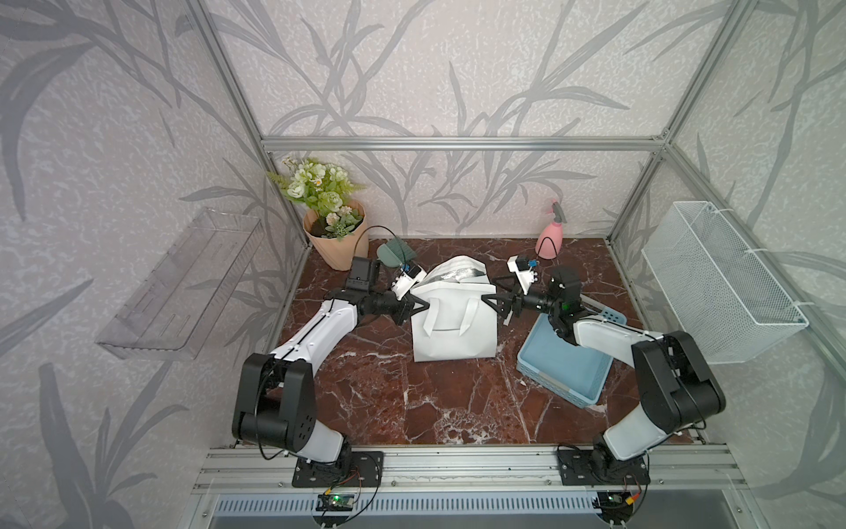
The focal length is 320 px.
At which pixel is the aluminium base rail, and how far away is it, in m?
(424, 483), 0.741 m
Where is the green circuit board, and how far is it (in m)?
(325, 502), 0.714 m
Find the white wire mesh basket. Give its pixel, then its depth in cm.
(718, 290), 64.9 cm
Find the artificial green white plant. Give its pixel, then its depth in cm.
(335, 218), 101.2 cm
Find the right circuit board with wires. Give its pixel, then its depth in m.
(619, 504), 0.726 m
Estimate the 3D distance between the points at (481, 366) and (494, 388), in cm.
6.8
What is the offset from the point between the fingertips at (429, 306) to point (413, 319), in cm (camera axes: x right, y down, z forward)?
-4.2, 3.3, -0.6
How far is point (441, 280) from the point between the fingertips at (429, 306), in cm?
7.5
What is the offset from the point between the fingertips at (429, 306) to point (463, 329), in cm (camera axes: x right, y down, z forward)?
8.7, 5.9, -0.8
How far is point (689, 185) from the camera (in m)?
0.865
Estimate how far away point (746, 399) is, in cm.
73.4
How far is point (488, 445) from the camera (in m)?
0.789
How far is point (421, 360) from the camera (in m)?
0.920
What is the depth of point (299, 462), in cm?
75.4
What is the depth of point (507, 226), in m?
1.253
